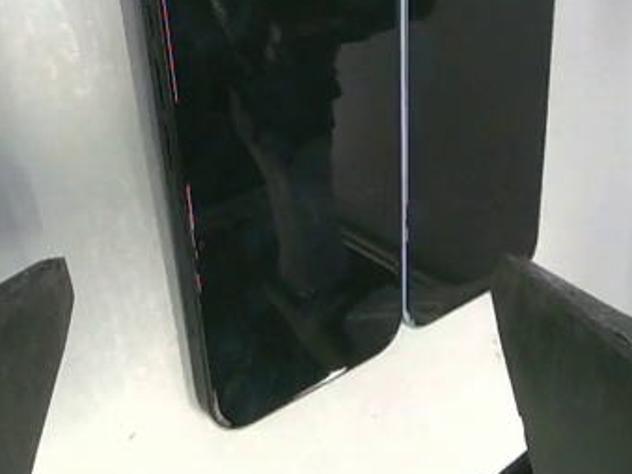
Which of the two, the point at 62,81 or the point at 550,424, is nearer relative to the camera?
the point at 550,424

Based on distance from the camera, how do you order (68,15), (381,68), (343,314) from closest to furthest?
(68,15) → (381,68) → (343,314)

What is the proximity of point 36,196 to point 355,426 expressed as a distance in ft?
0.454

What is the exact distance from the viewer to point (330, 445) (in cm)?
24.2

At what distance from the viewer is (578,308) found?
113 mm

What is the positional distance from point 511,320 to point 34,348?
88 millimetres

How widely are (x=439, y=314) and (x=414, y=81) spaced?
0.082m

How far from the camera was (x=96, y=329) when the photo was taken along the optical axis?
6.82 inches

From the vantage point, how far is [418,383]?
264 mm

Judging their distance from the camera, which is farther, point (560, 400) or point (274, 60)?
point (274, 60)

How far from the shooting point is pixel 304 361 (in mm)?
212

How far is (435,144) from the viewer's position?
22.0cm

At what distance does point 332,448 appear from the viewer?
0.798 ft

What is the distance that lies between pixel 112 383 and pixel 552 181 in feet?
0.602

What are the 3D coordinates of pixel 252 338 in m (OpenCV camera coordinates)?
(-0.017, 0.027, 0.197)

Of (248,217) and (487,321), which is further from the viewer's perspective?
(487,321)

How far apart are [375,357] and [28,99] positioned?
0.467 ft

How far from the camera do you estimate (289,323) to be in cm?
20.4

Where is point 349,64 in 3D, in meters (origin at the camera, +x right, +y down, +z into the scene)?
(0.009, -0.045, 0.189)

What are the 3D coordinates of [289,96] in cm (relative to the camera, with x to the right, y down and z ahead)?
(-0.7, -3.5, 17.9)

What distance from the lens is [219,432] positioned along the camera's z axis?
20.9cm

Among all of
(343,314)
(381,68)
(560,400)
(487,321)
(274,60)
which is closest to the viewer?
(560,400)

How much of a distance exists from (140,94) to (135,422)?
8.4 cm
